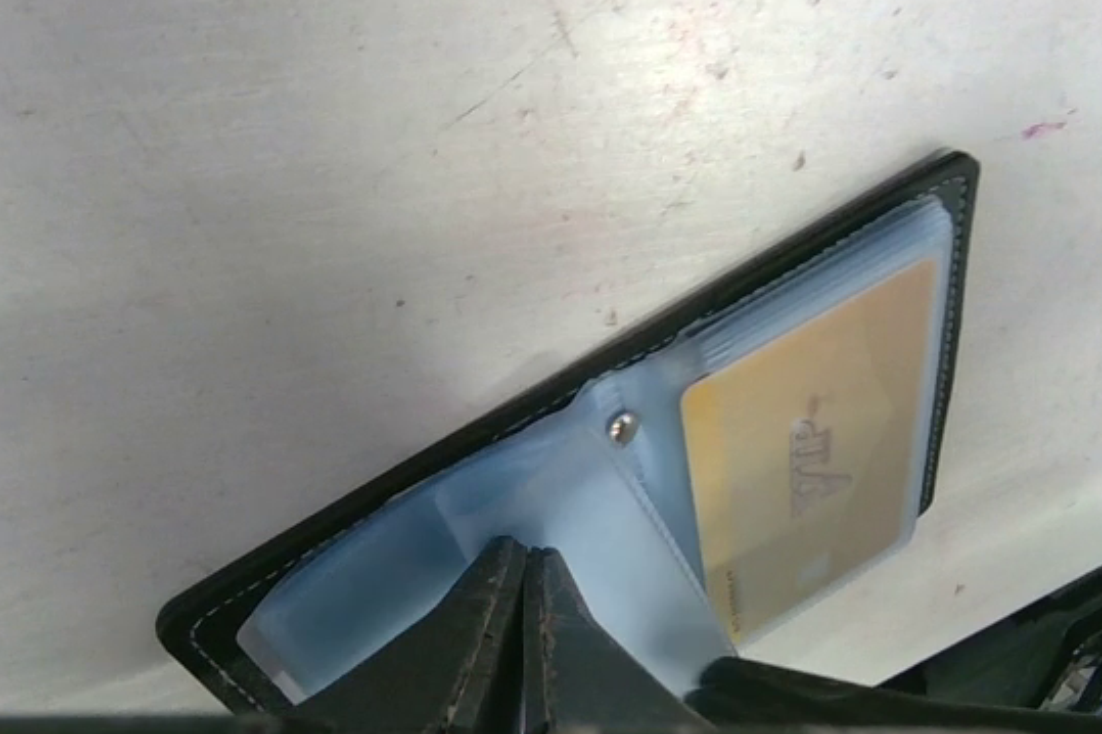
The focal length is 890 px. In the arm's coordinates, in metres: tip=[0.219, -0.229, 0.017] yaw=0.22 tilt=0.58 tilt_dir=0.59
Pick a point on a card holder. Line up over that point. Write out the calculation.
Card holder: at (563, 475)
Where the gripper would land: (495, 523)
Gap right in the image ≈ 0.010 m
Gap up in the image ≈ 0.010 m
Image right, in the arm's axes = (cos(yaw), sin(yaw)) = (cos(0.22), sin(0.22)) = (0.976, 0.218)
Image up, in the arm's axes = (-sin(yaw), cos(yaw)) = (-0.218, 0.976)
Move = gap right × image right + gap up × image up = 0.010 × (0.976, 0.218) + 0.010 × (-0.218, 0.976) = (0.008, 0.012) m
New position = tip + move = (0.219, -0.229) + (0.008, 0.012) = (0.227, -0.217) m
Distance to move = √(0.008² + 0.012²) = 0.014 m
Lined up already (within 0.02 m)? 0.014 < 0.02, so yes
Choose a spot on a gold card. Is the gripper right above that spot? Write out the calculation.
Gold card: at (798, 420)
Where the gripper would land: (495, 523)
Gap right in the image ≈ 0.056 m
Gap up in the image ≈ 0.009 m
Image right, in the arm's axes = (cos(yaw), sin(yaw)) = (cos(0.22), sin(0.22)) = (0.976, 0.218)
Image up, in the arm's axes = (-sin(yaw), cos(yaw)) = (-0.218, 0.976)
Move = gap right × image right + gap up × image up = 0.056 × (0.976, 0.218) + 0.009 × (-0.218, 0.976) = (0.053, 0.021) m
New position = tip + move = (0.219, -0.229) + (0.053, 0.021) = (0.272, -0.208) m
Distance to move = √(0.053² + 0.021²) = 0.057 m
Lined up (within 0.02 m)? 0.057 ≥ 0.02, so no
